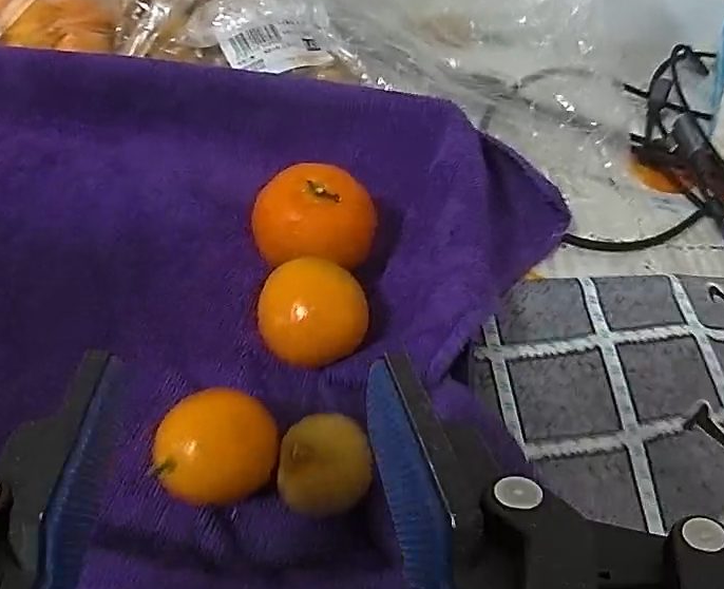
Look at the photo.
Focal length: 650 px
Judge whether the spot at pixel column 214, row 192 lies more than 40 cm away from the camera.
no
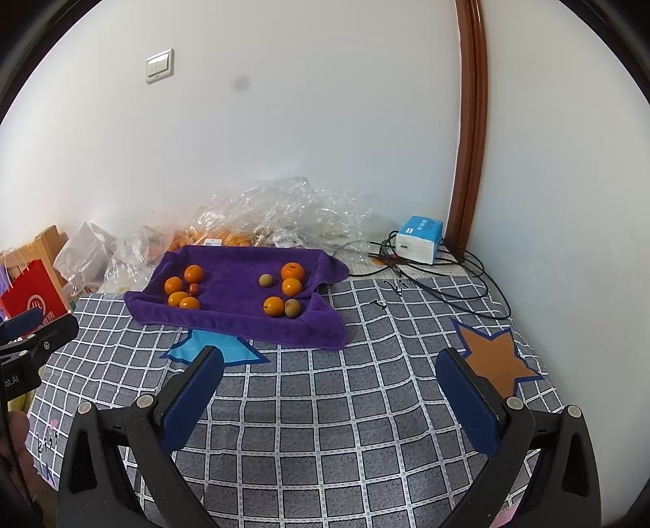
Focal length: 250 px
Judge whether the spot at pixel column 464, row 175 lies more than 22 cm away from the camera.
yes
